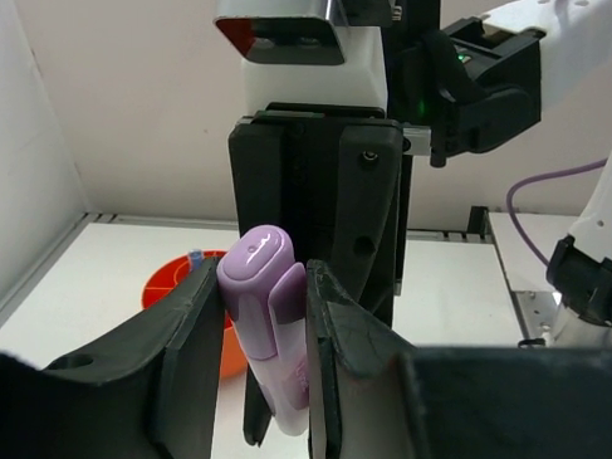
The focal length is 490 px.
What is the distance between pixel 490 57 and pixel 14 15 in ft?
2.499

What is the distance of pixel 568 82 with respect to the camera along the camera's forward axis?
12.22 inches

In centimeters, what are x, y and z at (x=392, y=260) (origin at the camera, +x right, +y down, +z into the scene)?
(3.7, 1.3, 21.2)

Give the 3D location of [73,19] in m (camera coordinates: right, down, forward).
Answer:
(-0.368, -0.333, 0.746)

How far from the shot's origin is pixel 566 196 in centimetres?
84.0

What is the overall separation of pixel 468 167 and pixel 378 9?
71.4cm

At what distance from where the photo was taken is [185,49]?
2.491ft

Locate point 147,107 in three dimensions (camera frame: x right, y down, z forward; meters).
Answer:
(-0.272, -0.209, 0.824)

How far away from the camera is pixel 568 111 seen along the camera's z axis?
29.71 inches

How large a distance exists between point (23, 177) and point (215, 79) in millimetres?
355

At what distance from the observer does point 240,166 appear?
0.637ft

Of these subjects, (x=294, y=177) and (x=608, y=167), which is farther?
(x=608, y=167)

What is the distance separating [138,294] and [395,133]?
2.001 ft

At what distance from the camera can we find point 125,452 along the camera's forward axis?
2.36 inches

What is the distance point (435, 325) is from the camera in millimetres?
654

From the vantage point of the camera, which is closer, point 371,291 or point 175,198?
point 371,291

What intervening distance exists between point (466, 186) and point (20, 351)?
2.370ft

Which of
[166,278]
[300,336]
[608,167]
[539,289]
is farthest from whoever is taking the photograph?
[539,289]

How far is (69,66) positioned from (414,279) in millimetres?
656

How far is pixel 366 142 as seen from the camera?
179mm

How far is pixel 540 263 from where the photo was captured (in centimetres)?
74.1

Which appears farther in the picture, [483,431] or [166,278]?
[166,278]

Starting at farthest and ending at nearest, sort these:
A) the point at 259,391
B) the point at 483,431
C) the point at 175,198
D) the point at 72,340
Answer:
the point at 175,198 → the point at 72,340 → the point at 259,391 → the point at 483,431
